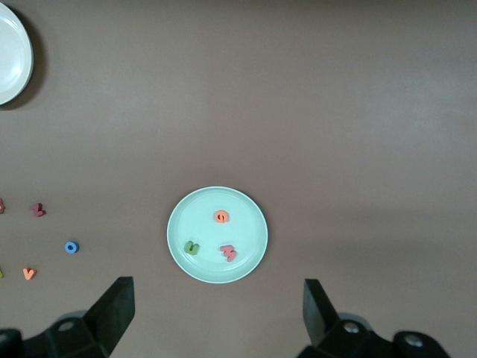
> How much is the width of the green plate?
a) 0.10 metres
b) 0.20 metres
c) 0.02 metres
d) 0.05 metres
b) 0.20 metres
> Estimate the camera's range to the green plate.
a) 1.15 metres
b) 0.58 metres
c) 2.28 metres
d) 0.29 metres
b) 0.58 metres
